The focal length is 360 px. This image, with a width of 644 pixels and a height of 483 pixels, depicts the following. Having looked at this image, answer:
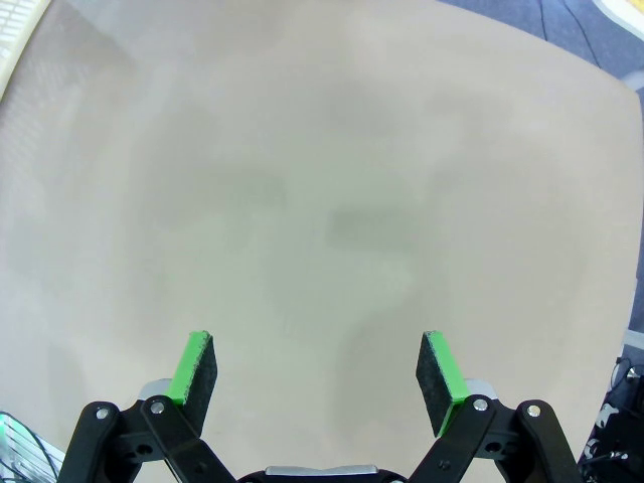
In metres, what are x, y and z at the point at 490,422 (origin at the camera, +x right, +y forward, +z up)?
(0.043, 0.080, -0.045)

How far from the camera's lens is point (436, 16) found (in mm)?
308

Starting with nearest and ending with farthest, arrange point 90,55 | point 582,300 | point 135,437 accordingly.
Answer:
1. point 135,437
2. point 582,300
3. point 90,55

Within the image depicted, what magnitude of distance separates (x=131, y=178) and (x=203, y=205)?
0.09 meters

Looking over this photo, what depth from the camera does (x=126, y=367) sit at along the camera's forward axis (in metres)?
0.31

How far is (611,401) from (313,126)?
1648 millimetres

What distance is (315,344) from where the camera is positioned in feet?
1.00

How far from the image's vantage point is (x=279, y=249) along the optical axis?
0.31 m

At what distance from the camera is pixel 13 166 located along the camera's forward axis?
1.064 ft

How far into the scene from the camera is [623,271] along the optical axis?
297 millimetres

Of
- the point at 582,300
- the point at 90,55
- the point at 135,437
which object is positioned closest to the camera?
the point at 135,437

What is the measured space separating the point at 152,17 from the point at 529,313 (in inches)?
19.80

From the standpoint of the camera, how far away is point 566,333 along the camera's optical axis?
0.30 meters

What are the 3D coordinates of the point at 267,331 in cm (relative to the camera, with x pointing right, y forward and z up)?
(-4.9, 30.7, -7.1)

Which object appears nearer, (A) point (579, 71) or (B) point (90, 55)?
(A) point (579, 71)

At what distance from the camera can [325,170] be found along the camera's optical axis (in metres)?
0.31

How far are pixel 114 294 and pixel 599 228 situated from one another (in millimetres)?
493

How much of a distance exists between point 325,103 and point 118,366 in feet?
1.06

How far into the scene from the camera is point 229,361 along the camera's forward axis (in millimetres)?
308

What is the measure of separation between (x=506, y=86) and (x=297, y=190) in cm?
23.3

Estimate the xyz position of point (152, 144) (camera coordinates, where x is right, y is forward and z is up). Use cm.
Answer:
(-16.5, 31.6, 10.1)

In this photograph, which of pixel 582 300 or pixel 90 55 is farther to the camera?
pixel 90 55
